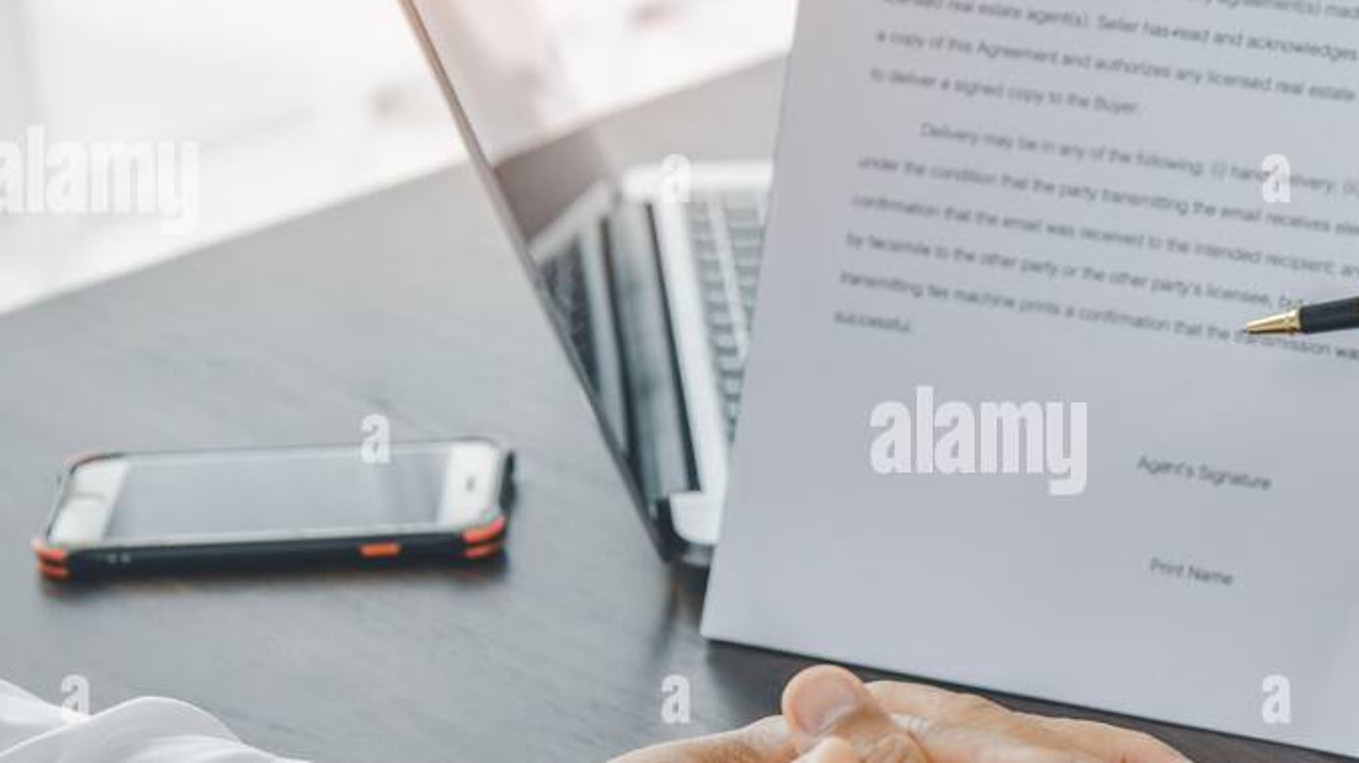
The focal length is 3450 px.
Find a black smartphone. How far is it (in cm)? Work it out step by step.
Location: (277, 505)
Endpoints: (49, 521), (507, 495)
Apparent size = √((507 - 49)² + (521 - 495)²) = 459 px
Actual size ≈ 13.8 cm
Distance = focal length · actual size / apparent size = 3450 · 13.8 / 459 = 103.7 cm
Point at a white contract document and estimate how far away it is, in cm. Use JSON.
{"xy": [1133, 193], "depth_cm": 95.5}
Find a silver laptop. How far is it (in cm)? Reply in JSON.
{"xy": [553, 165], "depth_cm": 105.7}
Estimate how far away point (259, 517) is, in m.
1.034
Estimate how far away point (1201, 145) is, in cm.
94.8
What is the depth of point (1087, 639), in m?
0.968
